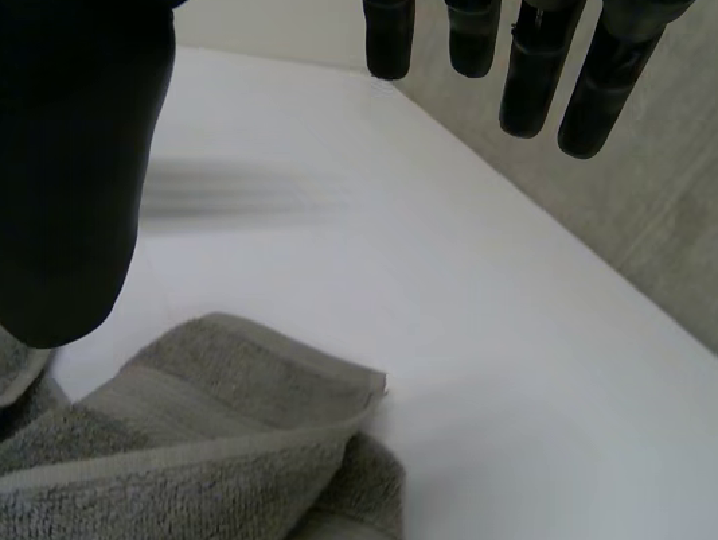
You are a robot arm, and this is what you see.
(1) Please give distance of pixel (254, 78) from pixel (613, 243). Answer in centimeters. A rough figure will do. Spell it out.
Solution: fifty-four centimetres
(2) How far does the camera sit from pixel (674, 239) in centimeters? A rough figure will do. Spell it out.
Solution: sixty centimetres
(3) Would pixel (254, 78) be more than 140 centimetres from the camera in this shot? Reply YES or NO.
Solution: NO
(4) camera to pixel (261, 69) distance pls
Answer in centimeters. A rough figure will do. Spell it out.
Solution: seventy-nine centimetres
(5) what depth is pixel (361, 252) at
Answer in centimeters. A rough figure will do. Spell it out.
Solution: fifty centimetres
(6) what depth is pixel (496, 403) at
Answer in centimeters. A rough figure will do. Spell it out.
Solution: forty-one centimetres
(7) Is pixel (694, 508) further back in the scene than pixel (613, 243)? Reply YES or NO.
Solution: NO
